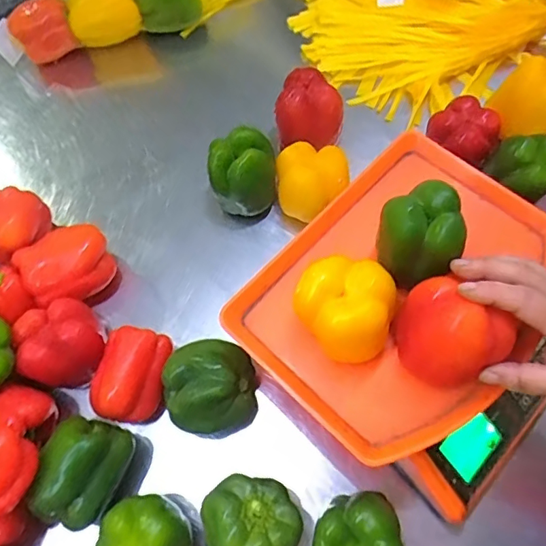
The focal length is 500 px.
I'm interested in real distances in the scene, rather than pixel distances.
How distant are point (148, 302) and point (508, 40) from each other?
599 mm

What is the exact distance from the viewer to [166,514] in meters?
0.450

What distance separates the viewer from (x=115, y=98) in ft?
2.409

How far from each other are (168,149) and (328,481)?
1.545 feet

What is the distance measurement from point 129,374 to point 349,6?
59.7cm

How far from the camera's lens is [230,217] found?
2.128 ft

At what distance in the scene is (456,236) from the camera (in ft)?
1.213

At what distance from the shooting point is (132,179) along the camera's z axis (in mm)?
676

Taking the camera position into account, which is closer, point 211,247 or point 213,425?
point 213,425

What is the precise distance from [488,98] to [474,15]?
4.94 inches

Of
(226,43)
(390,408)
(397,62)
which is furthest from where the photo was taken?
(226,43)

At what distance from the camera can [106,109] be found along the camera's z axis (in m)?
0.724

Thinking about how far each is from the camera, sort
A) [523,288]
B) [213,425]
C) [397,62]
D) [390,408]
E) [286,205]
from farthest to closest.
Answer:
[397,62]
[286,205]
[213,425]
[390,408]
[523,288]

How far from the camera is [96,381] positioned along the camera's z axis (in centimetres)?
52.2

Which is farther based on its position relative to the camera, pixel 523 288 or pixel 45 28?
pixel 45 28

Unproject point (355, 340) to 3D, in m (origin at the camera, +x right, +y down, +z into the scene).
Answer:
(0.064, 0.052, 0.382)

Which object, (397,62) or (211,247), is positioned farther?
(397,62)

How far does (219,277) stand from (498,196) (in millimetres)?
320

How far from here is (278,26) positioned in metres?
0.784

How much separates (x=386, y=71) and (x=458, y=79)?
0.103 meters

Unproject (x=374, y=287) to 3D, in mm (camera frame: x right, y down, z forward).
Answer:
(79, 11, 385)

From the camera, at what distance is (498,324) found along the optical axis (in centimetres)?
35.6

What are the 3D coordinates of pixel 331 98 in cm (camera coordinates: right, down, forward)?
(6.9, -20.6, 58.3)
